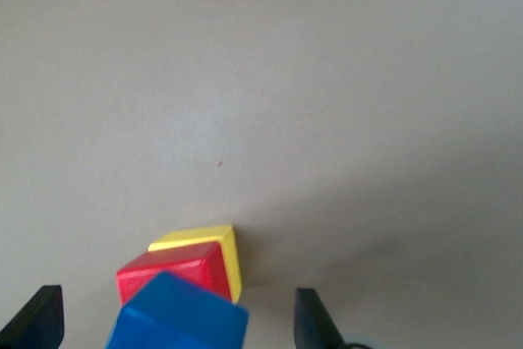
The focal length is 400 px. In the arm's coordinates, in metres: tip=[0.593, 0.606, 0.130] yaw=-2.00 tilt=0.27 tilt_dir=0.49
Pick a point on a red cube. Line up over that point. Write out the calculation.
Red cube: pixel (193, 264)
Spot straight below the gripper: (183, 298)
Error right in the image ~ -0.005 m (as if seen from straight overhead; perspective puts the point's pixel right of the landing spot)
Error up in the image ~ 0.006 m
Image right, in the arm's axes = (cos(yaw), sin(yaw)) = (cos(-2.00), sin(-2.00)) = (-0.416, -0.909)
Image up, in the arm's axes = (-sin(yaw), cos(yaw)) = (0.909, -0.416)
Move = error right * image right + error up * image up = -0.005 * (-0.416, -0.909) + 0.006 * (0.909, -0.416) = (0.008, 0.002) m
New position = tip + move = (0.593, 0.606) + (0.008, 0.002) = (0.601, 0.608) m
Length of the move = sqrt(0.008**2 + 0.002**2) = 0.008 m
Lined up to begin with (within 0.02 m)? 0.008 < 0.02, so yes
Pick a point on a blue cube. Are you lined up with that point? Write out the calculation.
Blue cube: pixel (170, 347)
Spot straight below the gripper: (183, 298)
Error right in the image ~ 0.001 m
Error up in the image ~ -0.010 m
Image right, in the arm's axes = (cos(yaw), sin(yaw)) = (cos(-2.00), sin(-2.00)) = (-0.416, -0.909)
Image up, in the arm's axes = (-sin(yaw), cos(yaw)) = (0.909, -0.416)
Move = error right * image right + error up * image up = 0.001 * (-0.416, -0.909) + (-0.010) * (0.909, -0.416) = (-0.010, 0.003) m
New position = tip + move = (0.593, 0.606) + (-0.010, 0.003) = (0.583, 0.609) m
Length of the move = sqrt((-0.010)**2 + 0.003**2) = 0.010 m
Lined up (within 0.02 m)? 0.010 < 0.02, so yes
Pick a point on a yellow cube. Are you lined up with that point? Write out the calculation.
Yellow cube: pixel (225, 244)
Spot straight below the gripper: (183, 298)
Error right in the image ~ 0.002 m
Error up in the image ~ 0.007 m
Image right, in the arm's axes = (cos(yaw), sin(yaw)) = (cos(-2.00), sin(-2.00)) = (-0.416, -0.909)
Image up, in the arm's axes = (-sin(yaw), cos(yaw)) = (0.909, -0.416)
Move = error right * image right + error up * image up = 0.002 * (-0.416, -0.909) + 0.007 * (0.909, -0.416) = (0.006, -0.005) m
New position = tip + move = (0.593, 0.606) + (0.006, -0.005) = (0.599, 0.601) m
Length of the move = sqrt(0.006**2 + (-0.005)**2) = 0.008 m
Lined up (within 0.02 m)? 0.008 < 0.02, so yes
